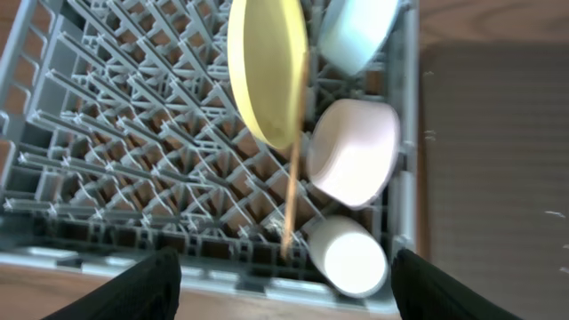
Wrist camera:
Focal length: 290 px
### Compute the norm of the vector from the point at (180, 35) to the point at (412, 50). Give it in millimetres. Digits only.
329

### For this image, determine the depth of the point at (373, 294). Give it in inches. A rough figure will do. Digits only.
11

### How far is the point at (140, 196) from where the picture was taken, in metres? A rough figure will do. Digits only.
0.39

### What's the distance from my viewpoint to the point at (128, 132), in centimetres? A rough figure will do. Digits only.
41

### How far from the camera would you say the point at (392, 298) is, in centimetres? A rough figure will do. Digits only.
27

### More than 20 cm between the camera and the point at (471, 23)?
Yes

